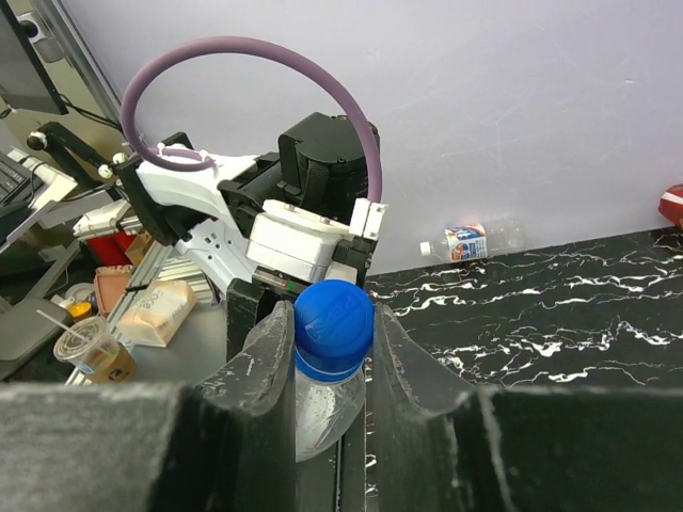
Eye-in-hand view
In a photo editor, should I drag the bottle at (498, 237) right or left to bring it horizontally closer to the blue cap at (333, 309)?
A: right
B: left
B

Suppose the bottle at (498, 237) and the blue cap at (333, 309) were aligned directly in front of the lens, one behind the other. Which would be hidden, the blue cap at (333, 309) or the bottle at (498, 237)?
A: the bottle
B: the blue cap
A

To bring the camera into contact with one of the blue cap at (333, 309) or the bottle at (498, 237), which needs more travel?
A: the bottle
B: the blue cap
A

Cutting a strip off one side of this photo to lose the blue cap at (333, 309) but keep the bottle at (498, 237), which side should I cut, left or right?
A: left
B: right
A

